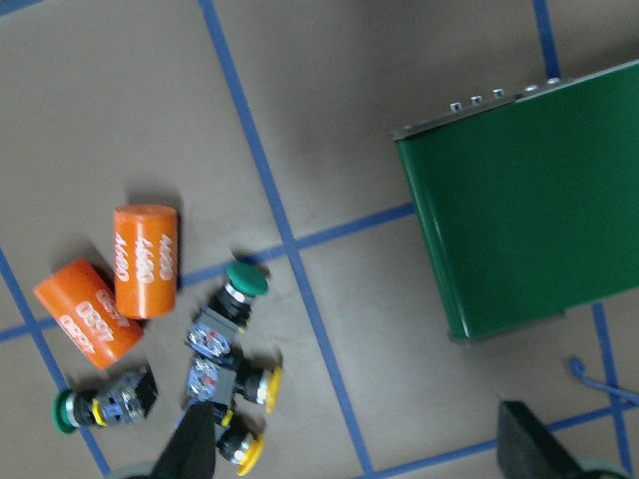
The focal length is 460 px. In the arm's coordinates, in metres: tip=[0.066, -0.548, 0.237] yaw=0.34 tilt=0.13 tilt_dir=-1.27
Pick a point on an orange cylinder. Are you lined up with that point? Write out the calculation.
Orange cylinder: at (76, 296)
Going straight down, the gripper lands at: (338, 243)
Gap right in the image ≈ -0.201 m
Gap up in the image ≈ -0.030 m
Image right, in the arm's axes = (cos(yaw), sin(yaw)) = (cos(0.34), sin(0.34)) = (0.943, 0.333)
Image up, in the arm's axes = (-sin(yaw), cos(yaw)) = (-0.333, 0.943)
Move = gap right · image right + gap up · image up = -0.201 · (0.943, 0.333) + (-0.030) · (-0.333, 0.943) = (-0.180, -0.095) m
Target = tip + move = (0.066, -0.548) + (-0.180, -0.095) = (-0.114, -0.643) m
Distance to move = √((-0.180)² + (-0.095)²) = 0.204 m
Lined up (within 0.02 m)? 0.204 ≥ 0.02, so no
